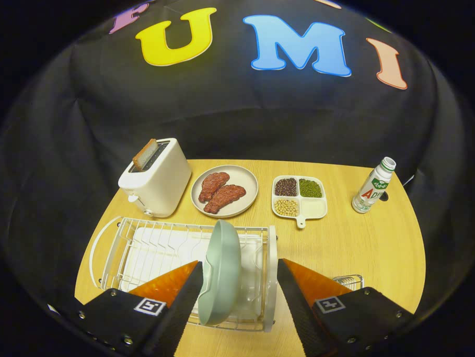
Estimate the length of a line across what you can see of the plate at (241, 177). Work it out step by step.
Physical span ≈ 20.2 cm
Edge pixels: (190, 191), (257, 191)
Apparent span = 257 - 190 = 67 px
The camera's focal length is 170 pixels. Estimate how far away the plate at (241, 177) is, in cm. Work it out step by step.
Distance = focal length × physical span / apparent span = 170 × 20.2 / 67 = 51.3 cm
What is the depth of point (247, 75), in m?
0.405
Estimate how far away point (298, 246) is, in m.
0.370
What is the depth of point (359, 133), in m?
0.521
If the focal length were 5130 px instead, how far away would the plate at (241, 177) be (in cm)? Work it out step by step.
Distance = focal length × physical span / apparent span = 5130 × 20.2 / 67 = 1546.7 cm
